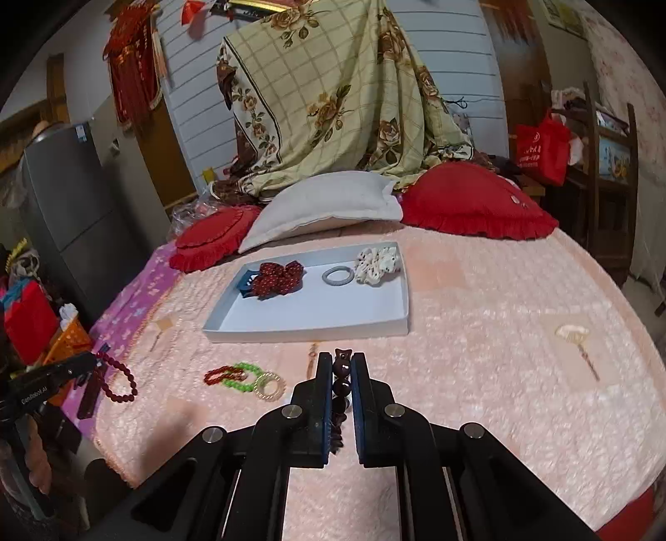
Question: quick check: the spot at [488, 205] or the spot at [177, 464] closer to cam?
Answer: the spot at [177, 464]

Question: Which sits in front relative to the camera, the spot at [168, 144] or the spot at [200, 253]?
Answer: Looks like the spot at [200, 253].

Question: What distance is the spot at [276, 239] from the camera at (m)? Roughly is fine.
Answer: The depth is 0.64 meters.

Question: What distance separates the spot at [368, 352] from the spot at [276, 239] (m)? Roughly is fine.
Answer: Straight line: 0.43 meters.

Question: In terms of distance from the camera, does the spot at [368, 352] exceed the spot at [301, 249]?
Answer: no

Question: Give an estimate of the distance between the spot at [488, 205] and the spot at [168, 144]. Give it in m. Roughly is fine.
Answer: That's roughly 1.63 meters.

